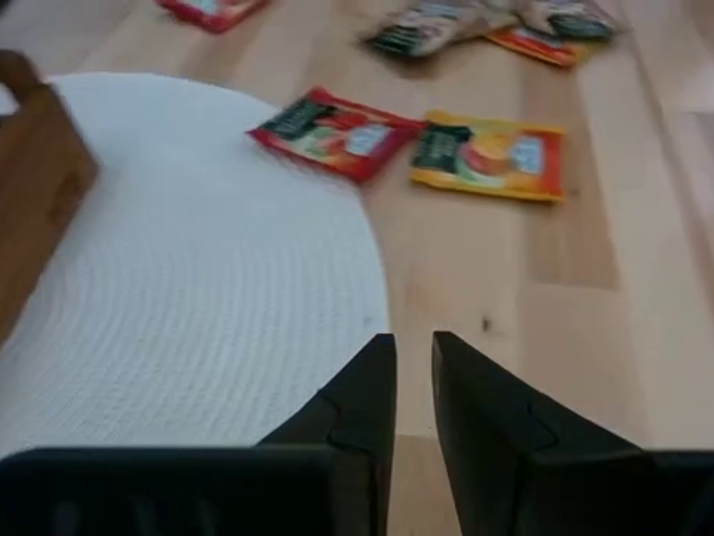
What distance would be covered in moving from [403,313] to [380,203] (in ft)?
0.21

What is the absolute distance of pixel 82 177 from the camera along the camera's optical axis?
24.6 centimetres

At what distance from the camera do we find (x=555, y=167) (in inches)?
9.85

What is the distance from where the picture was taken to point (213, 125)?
0.28m

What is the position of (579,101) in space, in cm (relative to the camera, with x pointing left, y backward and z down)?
(-13.5, -28.7, -10.1)

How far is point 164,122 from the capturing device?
0.942 ft

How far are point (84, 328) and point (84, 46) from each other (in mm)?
252

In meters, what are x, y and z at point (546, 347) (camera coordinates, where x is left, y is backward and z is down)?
(-0.076, -0.191, 0.032)

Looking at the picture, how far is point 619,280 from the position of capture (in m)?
0.21

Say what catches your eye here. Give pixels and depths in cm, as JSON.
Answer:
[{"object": "disc", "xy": [192, 300], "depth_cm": 20.9}]

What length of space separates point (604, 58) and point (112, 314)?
33.3cm

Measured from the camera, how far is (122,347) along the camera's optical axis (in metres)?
0.20

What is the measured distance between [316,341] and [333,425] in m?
0.13

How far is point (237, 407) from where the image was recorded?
0.18 metres

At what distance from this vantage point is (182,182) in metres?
0.26

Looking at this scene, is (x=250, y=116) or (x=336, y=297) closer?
(x=336, y=297)

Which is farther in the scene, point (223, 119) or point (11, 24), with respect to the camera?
point (11, 24)

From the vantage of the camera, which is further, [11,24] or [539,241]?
[11,24]
